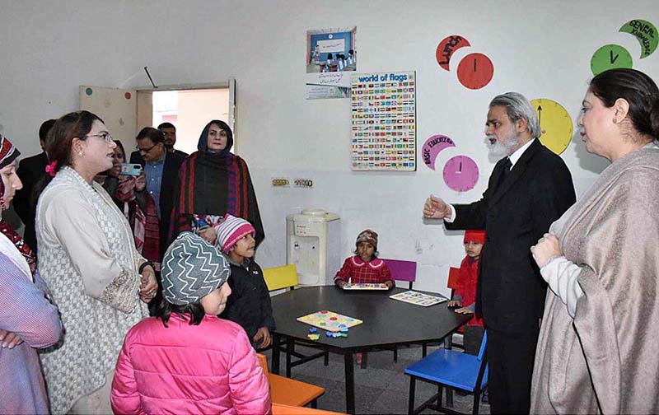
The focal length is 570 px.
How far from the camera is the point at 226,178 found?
14.0 feet

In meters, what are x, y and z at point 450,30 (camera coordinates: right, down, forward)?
(0.93, -1.37, 4.39)

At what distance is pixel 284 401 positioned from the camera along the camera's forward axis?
95.7 inches

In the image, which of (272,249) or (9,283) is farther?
(272,249)

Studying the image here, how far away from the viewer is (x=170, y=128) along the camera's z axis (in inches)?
206

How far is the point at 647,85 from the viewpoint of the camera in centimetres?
164

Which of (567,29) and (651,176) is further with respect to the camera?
(567,29)

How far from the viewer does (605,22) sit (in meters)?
3.93

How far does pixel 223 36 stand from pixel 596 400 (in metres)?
4.53

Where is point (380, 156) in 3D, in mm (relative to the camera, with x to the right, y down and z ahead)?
(425, -418, 4684)

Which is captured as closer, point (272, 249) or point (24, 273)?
point (24, 273)

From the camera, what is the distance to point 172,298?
1.67 meters

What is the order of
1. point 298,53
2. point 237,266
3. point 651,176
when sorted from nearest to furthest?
point 651,176 < point 237,266 < point 298,53

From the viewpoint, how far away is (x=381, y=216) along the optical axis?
4.72m

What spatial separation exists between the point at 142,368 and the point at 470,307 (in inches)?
74.0

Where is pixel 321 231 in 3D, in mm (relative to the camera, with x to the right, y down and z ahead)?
(-64, 198, 4625)

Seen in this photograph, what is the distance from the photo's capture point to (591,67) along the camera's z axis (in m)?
3.98

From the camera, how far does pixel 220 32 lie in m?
5.23

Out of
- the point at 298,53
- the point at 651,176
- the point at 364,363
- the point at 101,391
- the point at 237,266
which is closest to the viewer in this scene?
the point at 651,176

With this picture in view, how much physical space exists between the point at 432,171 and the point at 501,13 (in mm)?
1281

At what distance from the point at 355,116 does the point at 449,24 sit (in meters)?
1.03

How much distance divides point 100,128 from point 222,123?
1915 millimetres

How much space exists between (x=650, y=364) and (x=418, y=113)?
10.6 ft
